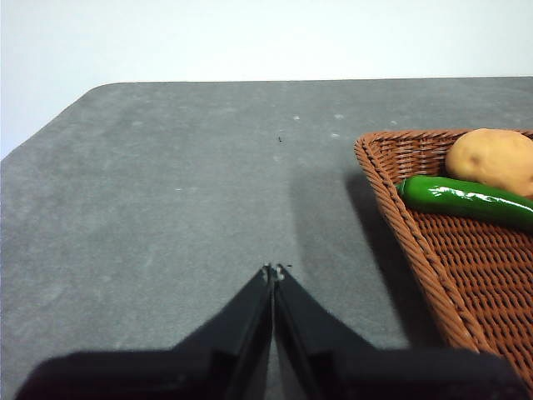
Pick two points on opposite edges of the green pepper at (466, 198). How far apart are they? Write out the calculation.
Actual span: about 3.0 cm
Edges: (463, 216), (470, 181)
Span in pixels = sqrt((470 - 463)^2 + (216 - 181)^2) = 36 px
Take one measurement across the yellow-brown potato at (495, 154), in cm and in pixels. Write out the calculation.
Actual span: about 5.2 cm
Edges: (487, 184), (502, 130)
Span in pixels = sqrt((502 - 487)^2 + (184 - 130)^2) = 56 px
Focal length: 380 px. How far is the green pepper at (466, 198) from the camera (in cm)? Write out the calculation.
Depth = focal length * actual span / span in pixels = 380 * 3.0 / 36 = 31.7 cm
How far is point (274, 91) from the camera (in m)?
0.698
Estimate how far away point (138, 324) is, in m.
0.259
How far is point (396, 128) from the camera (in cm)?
54.4
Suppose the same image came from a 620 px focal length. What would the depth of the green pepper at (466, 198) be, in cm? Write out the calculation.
Depth = focal length * actual span / span in pixels = 620 * 3.0 / 36 = 51.7 cm
